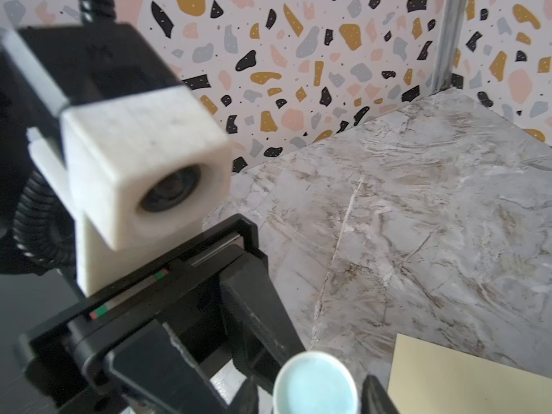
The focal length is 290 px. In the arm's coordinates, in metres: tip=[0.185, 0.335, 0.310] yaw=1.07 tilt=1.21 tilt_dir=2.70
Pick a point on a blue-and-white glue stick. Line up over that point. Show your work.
Blue-and-white glue stick: pixel (315, 403)
Going straight down, the gripper lands at: (307, 392)
Offset right in the picture ≈ 0.005 m
Offset up in the picture ≈ -0.007 m
Picture right, in the arm's axes = (cos(yaw), sin(yaw)) = (cos(1.07), sin(1.07)) = (0.480, 0.877)
Picture up, in the arm's axes = (-sin(yaw), cos(yaw)) = (-0.877, 0.480)
Move = offset right · picture right + offset up · picture up = 0.005 · (0.480, 0.877) + (-0.007) · (-0.877, 0.480) = (0.009, 0.001) m
Target = tip + move = (0.185, 0.335) + (0.009, 0.001) = (0.194, 0.336) m
Length of the move = √(0.009² + 0.001²) = 0.009 m
Lined up already (within 0.02 m)? 0.009 < 0.02, so yes
